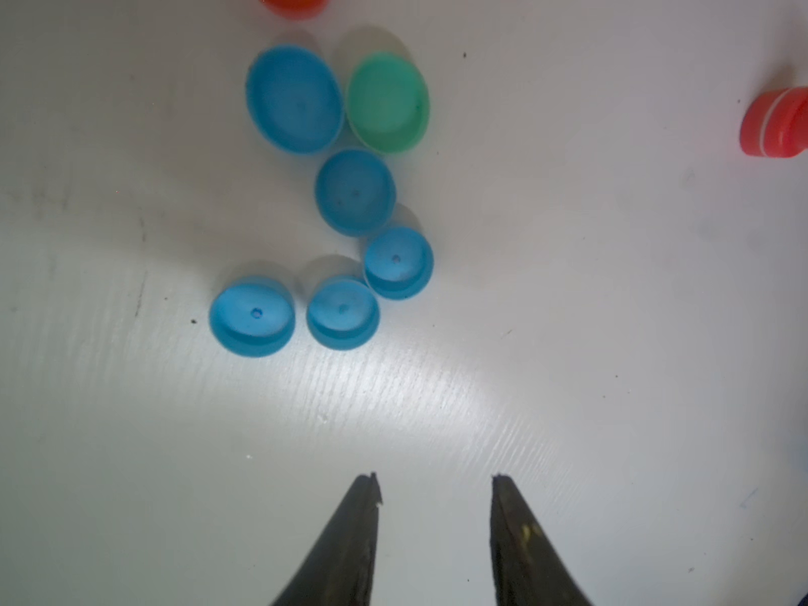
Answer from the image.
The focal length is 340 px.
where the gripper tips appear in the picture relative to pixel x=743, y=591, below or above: above
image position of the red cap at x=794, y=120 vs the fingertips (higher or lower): higher
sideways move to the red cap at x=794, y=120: right: 15.1 cm
